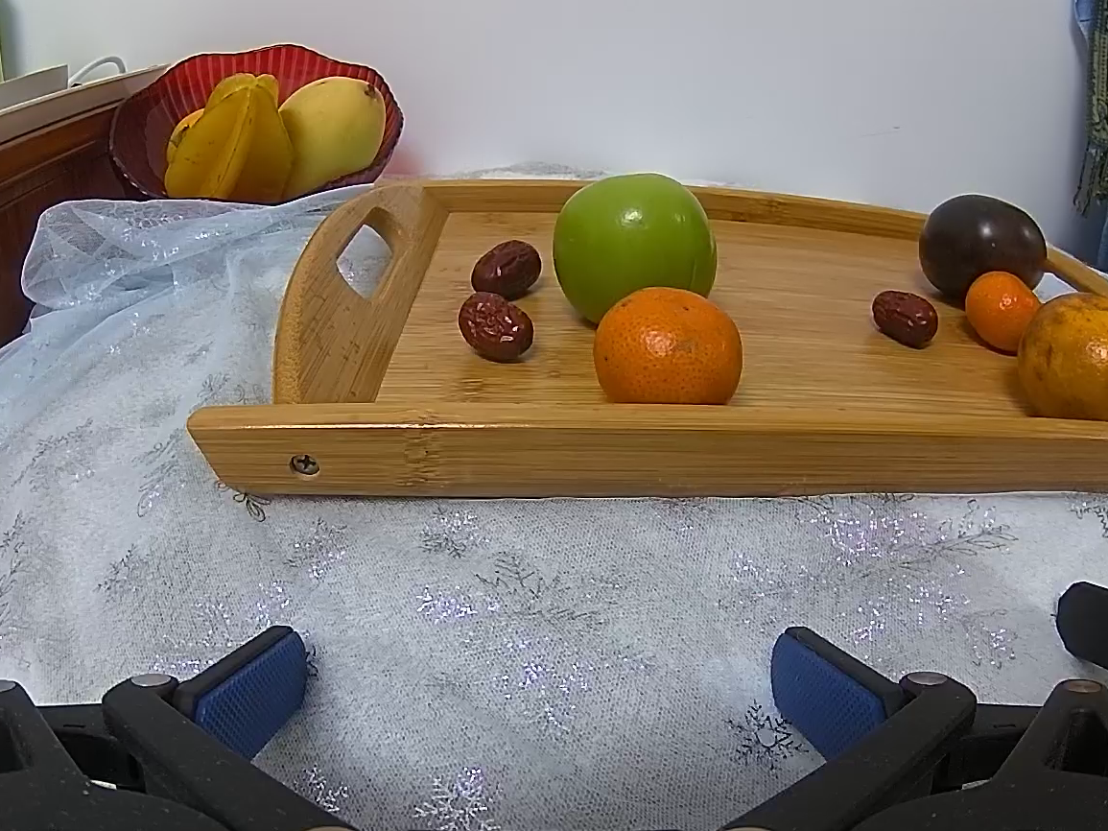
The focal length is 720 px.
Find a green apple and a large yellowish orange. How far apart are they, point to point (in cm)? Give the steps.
Green apple: at (624, 234), depth ≈ 23.0 cm
Large yellowish orange: at (667, 346), depth ≈ 18.7 cm
Offset across the image ≈ 4.6 cm
Depth offset = 23.0 − 18.7 = 4.3 cm
Straight-line distance = √(offset across the image² + depth offset²) = √(4.6² + 4.3²) = 6.3 cm
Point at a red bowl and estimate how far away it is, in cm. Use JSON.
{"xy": [144, 122], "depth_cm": 42.7}
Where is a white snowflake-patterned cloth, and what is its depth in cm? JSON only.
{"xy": [523, 663], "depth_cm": 15.2}
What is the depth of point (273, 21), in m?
0.527
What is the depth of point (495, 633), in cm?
15.8
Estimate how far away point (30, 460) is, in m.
0.217
